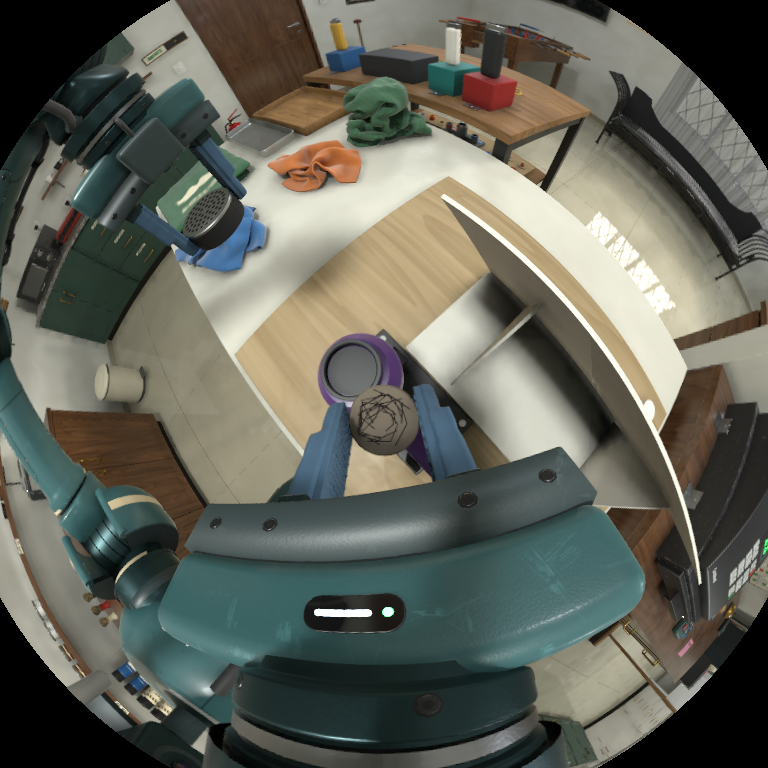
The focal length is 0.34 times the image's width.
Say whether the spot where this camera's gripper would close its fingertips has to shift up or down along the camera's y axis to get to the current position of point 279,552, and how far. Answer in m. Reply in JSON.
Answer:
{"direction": "down", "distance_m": 0.025}

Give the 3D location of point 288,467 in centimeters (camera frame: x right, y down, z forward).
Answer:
(-47.4, 41.5, 121.3)

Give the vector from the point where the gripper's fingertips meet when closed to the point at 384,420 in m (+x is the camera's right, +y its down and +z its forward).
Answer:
(0.001, 0.006, -0.008)

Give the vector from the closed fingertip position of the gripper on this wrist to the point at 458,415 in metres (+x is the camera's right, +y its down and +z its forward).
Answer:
(0.105, 0.030, 0.208)

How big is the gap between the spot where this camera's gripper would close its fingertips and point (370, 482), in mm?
253

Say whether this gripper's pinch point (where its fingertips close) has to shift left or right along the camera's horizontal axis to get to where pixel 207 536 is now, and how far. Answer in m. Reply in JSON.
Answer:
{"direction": "left", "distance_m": 0.050}

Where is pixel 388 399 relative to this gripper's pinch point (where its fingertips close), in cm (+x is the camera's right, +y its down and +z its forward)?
(0.3, -0.6, -0.7)

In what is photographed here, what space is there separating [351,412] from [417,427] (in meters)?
0.037

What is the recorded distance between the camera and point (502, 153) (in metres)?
0.398

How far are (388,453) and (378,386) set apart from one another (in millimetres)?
37

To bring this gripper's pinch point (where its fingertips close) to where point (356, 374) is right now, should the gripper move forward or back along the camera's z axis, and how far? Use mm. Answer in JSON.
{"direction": "forward", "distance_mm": 58}

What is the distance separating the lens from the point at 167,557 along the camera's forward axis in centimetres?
19.2

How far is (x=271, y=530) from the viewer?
57mm

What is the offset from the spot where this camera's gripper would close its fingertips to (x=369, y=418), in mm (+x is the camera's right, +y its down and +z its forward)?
(-7, 5, -7)

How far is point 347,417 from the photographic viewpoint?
0.483ft

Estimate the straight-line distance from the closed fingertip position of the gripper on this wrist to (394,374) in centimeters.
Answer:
7.3

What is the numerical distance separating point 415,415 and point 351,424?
1.41 inches

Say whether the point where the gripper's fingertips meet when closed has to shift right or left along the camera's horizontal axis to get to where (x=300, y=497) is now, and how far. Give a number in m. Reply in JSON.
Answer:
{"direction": "left", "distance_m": 0.027}

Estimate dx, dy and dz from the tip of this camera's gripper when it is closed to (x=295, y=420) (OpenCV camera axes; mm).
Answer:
(-135, 42, 238)

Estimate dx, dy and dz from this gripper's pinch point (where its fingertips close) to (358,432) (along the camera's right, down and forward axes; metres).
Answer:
(-0.013, 0.013, -0.007)
